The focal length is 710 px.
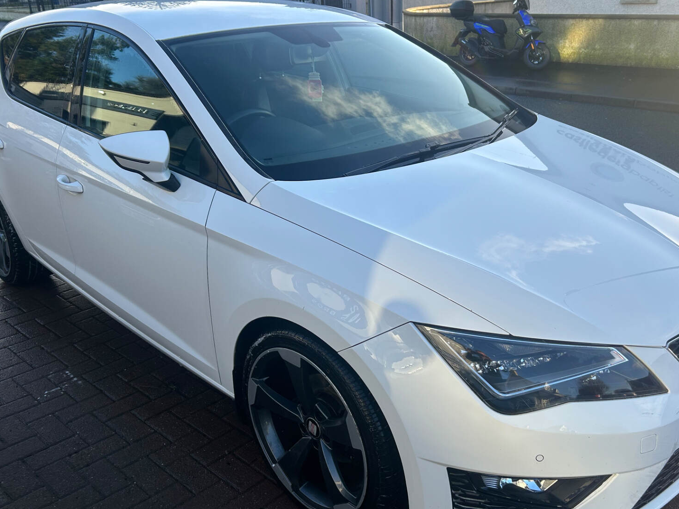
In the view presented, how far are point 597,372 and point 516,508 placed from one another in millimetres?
479

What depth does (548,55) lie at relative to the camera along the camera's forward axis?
14.0 m

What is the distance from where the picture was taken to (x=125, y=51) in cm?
321

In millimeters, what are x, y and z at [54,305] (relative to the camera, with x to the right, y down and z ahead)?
(-1819, 330, 4601)

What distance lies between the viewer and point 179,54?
9.86 ft

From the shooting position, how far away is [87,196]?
10.9ft

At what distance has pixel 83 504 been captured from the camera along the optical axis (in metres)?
2.81

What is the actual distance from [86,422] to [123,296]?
618 millimetres

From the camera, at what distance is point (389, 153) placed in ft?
9.33

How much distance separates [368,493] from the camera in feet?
7.59

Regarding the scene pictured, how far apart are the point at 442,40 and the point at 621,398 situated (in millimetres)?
15231

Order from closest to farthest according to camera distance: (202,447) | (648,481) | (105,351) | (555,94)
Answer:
(648,481), (202,447), (105,351), (555,94)

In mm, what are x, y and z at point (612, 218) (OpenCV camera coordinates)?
(968, -128, 2479)

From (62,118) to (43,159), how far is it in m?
0.23

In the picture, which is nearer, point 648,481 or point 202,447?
point 648,481

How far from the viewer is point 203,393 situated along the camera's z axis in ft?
11.7

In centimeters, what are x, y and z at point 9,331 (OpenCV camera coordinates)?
(-195, 46, 427)

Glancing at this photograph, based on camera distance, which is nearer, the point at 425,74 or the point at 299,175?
the point at 299,175

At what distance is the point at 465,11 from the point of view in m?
14.2

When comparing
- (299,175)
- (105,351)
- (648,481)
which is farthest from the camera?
(105,351)

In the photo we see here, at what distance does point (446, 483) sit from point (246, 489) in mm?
1068

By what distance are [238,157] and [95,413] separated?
5.15ft

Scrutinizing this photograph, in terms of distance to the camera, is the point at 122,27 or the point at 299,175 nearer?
the point at 299,175
